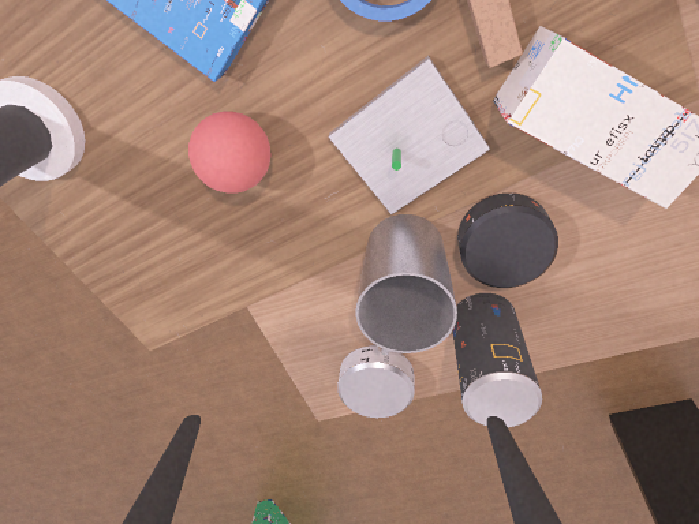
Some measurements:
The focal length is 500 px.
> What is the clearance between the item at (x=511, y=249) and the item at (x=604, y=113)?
5.6 centimetres
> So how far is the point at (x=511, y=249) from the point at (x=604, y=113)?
13.7 centimetres
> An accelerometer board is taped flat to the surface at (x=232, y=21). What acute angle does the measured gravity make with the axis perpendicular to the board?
0 degrees
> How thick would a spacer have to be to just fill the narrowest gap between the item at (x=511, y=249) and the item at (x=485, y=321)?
2.4 centimetres
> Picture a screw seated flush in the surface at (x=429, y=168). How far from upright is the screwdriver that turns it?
0 degrees
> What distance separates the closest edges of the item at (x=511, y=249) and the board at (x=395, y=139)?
4.1 centimetres
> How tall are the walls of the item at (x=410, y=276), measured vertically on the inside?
10.5 centimetres
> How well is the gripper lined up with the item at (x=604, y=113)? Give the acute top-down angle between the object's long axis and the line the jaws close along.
25 degrees
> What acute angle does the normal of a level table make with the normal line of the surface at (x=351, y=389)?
0 degrees
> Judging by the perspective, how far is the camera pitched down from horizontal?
58 degrees
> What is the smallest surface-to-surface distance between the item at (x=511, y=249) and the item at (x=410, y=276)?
1.3 centimetres
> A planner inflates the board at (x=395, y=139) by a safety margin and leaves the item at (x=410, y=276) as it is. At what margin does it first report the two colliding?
0.7 centimetres
